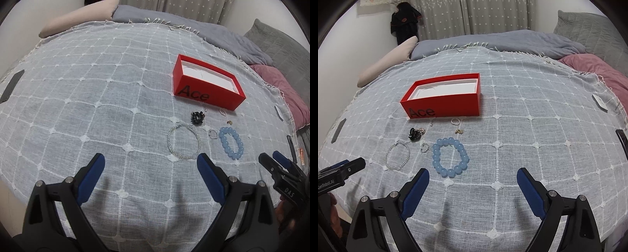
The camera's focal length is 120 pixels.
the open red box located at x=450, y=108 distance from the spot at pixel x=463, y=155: 11 cm
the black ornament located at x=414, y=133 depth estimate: 22 cm
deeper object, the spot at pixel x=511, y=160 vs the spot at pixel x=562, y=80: the spot at pixel x=562, y=80
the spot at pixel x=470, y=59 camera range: 53 cm
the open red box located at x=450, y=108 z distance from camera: 24 cm
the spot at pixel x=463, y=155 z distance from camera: 19 cm
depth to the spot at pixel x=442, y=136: 23 cm
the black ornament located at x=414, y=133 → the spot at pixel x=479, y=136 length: 13 cm
